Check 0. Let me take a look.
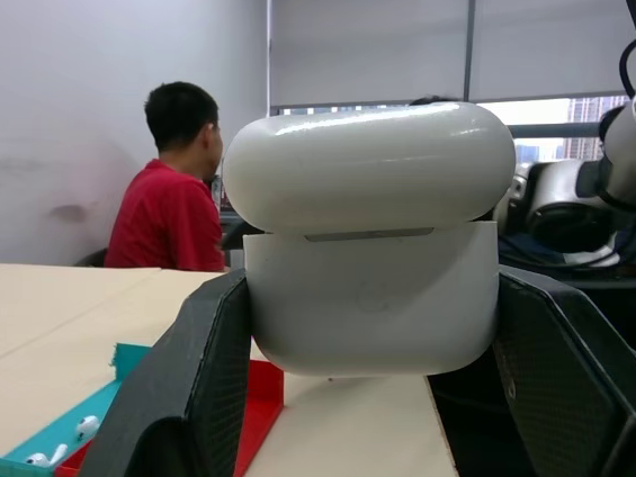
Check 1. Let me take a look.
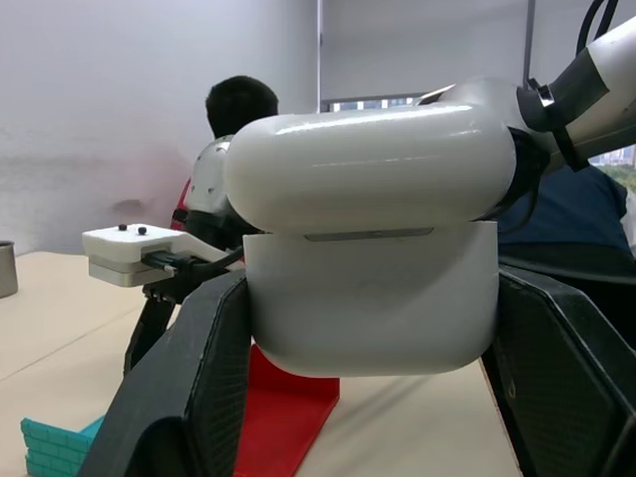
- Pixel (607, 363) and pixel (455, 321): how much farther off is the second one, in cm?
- About 2.5 centimetres.
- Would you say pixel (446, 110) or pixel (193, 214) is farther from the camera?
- It would be pixel (193, 214).
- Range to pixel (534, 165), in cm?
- About 30.3 centimetres.
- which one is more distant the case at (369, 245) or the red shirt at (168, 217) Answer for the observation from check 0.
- The red shirt lies farther out.
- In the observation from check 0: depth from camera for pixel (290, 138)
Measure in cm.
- Roughly 7.7 centimetres.
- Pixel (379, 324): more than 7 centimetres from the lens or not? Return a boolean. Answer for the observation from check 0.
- true
